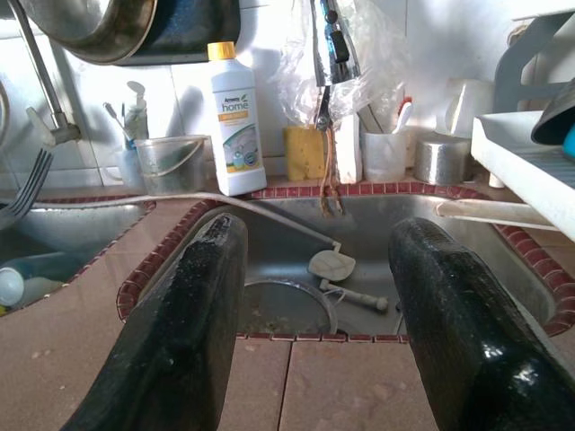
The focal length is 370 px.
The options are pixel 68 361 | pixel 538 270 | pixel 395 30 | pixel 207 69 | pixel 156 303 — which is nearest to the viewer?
pixel 156 303

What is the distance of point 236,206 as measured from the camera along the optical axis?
0.586 m

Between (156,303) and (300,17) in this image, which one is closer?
(156,303)

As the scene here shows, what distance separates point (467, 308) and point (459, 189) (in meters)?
0.521

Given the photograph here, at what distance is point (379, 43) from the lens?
0.455m

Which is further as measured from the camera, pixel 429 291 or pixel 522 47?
pixel 522 47

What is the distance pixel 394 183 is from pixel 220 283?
0.537 meters

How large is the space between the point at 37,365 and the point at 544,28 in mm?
653

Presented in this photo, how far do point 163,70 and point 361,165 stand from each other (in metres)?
0.374

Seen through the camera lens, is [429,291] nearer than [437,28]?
Yes

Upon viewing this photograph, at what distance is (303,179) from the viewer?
622 mm

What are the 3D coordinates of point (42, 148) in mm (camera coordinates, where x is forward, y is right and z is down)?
(641, -438, -113)

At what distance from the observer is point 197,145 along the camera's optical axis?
56.8cm

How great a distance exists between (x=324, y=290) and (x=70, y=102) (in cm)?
56.8

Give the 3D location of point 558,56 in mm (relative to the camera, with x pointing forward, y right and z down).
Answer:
(519, 390, -225)

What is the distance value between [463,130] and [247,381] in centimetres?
46.4

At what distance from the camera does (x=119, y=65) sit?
1.997ft

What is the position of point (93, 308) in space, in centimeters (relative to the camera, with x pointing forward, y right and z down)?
(34.3, -18.5, 9.2)

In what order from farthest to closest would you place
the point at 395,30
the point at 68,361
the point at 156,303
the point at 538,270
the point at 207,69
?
the point at 207,69 > the point at 395,30 > the point at 538,270 > the point at 68,361 > the point at 156,303

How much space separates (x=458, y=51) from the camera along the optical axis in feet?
1.799

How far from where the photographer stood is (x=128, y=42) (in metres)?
0.546

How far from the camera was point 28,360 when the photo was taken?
0.286m

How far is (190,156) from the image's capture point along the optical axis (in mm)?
564
